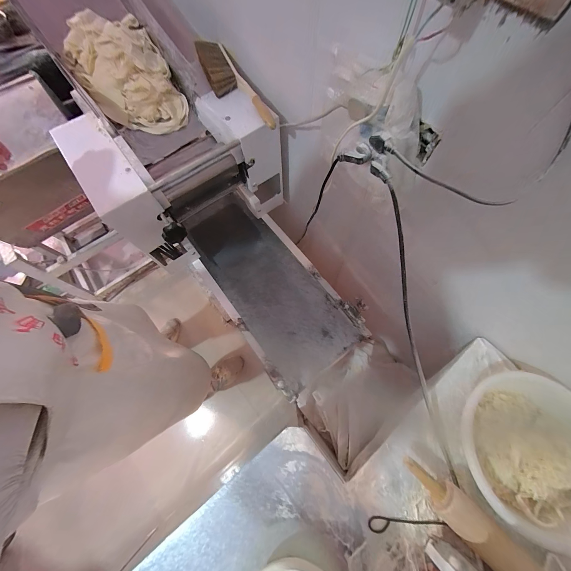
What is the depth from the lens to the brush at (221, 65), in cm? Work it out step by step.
Edge pixels: (203, 40), (271, 129)
Physical size across the line of sight ≈ 29.2 cm
Size in the image = sqrt((271 - 203)^2 + (129 - 40)^2) = 112 px
Focal length ≈ 240 px
Depth = focal length * physical size / size in the image = 240 * 29.2 / 112 = 62.6 cm
